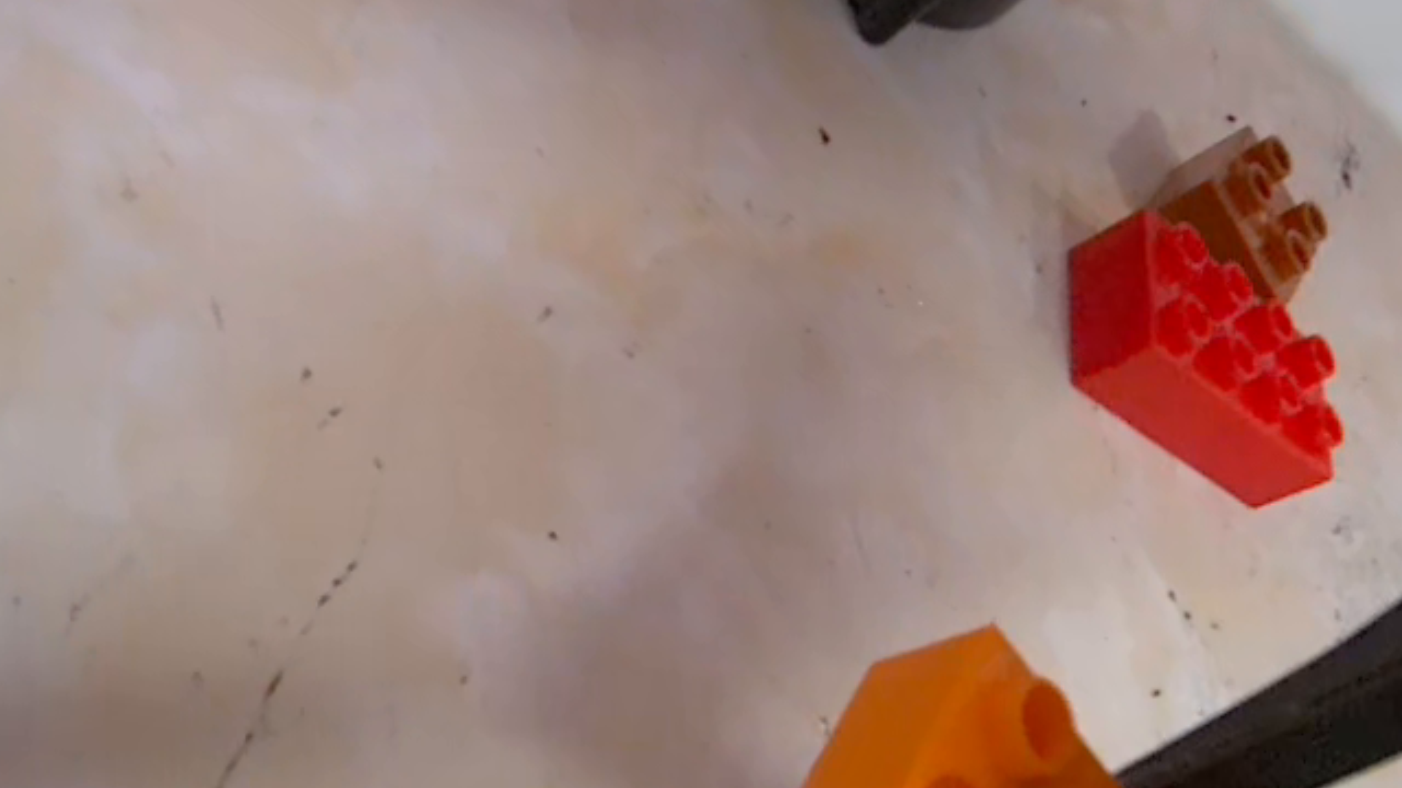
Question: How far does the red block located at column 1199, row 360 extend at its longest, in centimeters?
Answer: 6.8 cm

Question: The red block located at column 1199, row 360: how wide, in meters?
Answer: 0.035 m

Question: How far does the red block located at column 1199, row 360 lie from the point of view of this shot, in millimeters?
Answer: 288 mm

